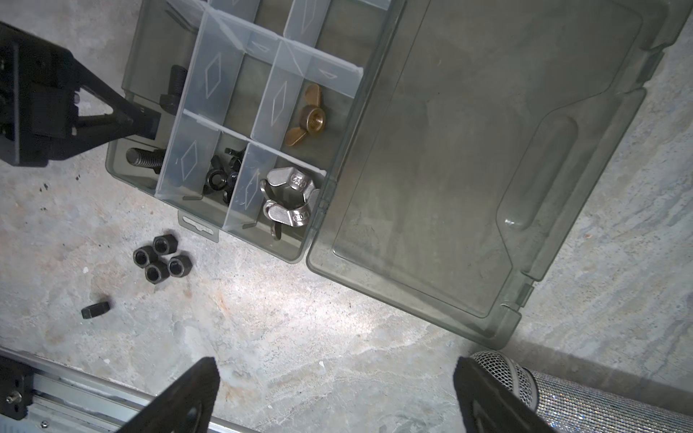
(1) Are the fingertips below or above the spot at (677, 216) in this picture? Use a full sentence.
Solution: The fingertips appear below the spot at (677, 216) in the picture.
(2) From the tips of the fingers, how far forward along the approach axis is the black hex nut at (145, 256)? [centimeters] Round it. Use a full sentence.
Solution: For the fingertips to be even with the black hex nut at (145, 256), the arm must advance 18 centimeters.
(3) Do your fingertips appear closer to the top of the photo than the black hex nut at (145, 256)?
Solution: No.
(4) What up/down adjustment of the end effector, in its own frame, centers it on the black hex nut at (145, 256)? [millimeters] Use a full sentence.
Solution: The up/down move of the end effector in its own frame that lines it up with the black hex nut at (145, 256) is 61 millimeters down.
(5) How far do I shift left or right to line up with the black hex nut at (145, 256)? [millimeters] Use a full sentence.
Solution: The arm's lateral step to align the jaws with the black hex nut at (145, 256) is 215 millimeters to the left.
